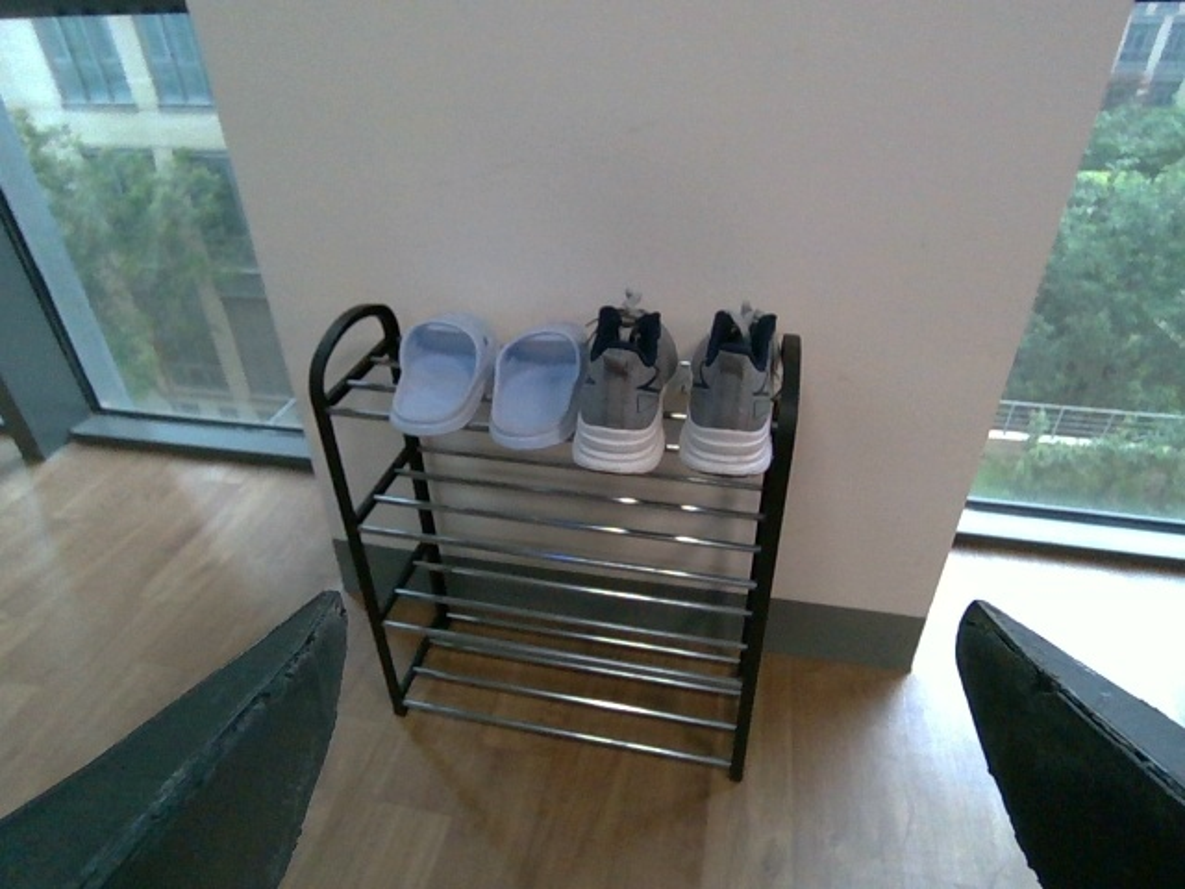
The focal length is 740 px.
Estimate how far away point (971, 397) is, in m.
0.787
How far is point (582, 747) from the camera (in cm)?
99.2
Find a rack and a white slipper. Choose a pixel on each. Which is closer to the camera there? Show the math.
Rack: pixel (626, 649), depth ≈ 112.9 cm
White slipper: pixel (447, 352), depth ≈ 74.4 cm
Depths: 74.4 < 112.9
Closer to the camera: white slipper
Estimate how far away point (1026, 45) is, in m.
0.608
